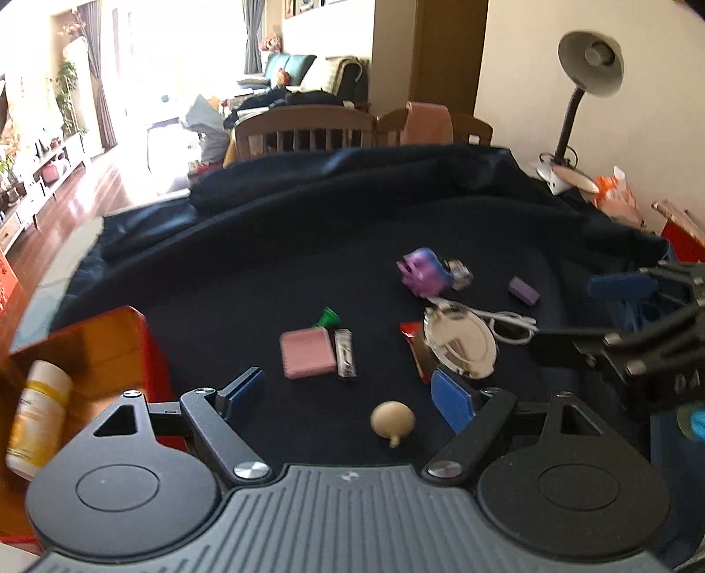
Compute the depth of the purple block near 524,291 in camera coordinates.
[a] 35 cm [b] 67 cm [c] 129 cm [d] 250 cm
a
Checking: how far is pixel 264,65 from my camera right now?
[a] 363 cm [b] 139 cm [c] 225 cm
a
Could you work out the distance between the red box near 93,353 and the purple block near 524,291?
[a] 21 cm [b] 46 cm
b
How far from the camera would you say pixel 231,450 is?
[a] 7 cm [b] 5 cm
a
Can you measure the purple toy near 424,275 to the pink ribbed block near 307,359?
[a] 14 cm [b] 30 cm [c] 6 cm [d] 3 cm
a
depth of the silver tube near 345,359
[a] 19 cm [b] 28 cm
b
Check whether the purple toy near 424,275 lies at a greater depth than the desk lamp near 581,87.
[a] Yes [b] No
b
Tell me how far into the scene the red box near 93,353 sits, measured from the camera.
[a] 11 cm [b] 2 cm [c] 24 cm [d] 5 cm
c
